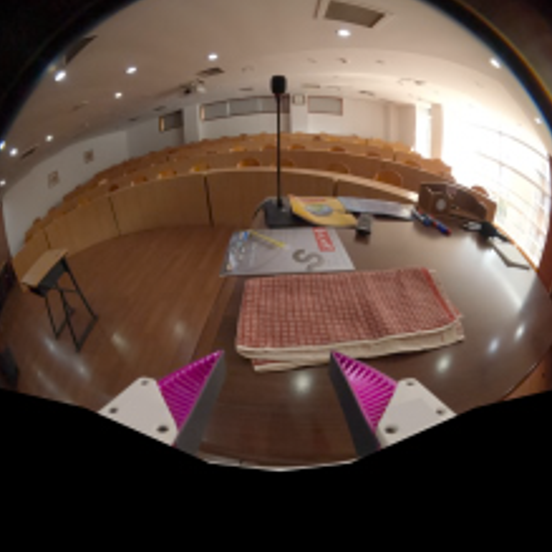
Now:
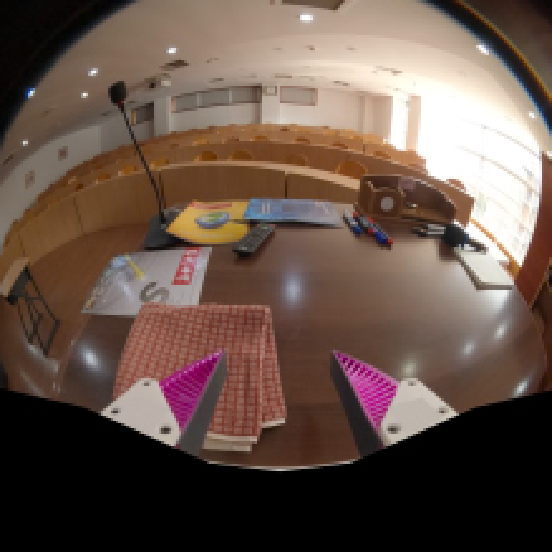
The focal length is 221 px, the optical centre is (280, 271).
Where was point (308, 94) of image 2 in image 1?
[335, 104]
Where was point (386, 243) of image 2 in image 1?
[447, 233]
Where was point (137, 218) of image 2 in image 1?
[179, 220]
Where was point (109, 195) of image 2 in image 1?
[150, 196]
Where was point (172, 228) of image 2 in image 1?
[297, 211]
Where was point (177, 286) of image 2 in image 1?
[325, 252]
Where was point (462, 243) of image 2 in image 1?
[493, 235]
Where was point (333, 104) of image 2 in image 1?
[360, 113]
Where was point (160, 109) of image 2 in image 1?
[190, 116]
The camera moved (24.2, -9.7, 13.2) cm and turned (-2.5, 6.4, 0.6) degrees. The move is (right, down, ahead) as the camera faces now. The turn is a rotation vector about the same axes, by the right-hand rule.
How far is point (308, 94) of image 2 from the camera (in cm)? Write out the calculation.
In image 1: (335, 104)
Lens distortion: too large to triangulate
Depth by eye ≈ 534.4 cm
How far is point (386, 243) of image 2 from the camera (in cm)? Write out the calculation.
In image 1: (447, 233)
Lens distortion: too large to triangulate
Depth by eye ≈ 53.3 cm
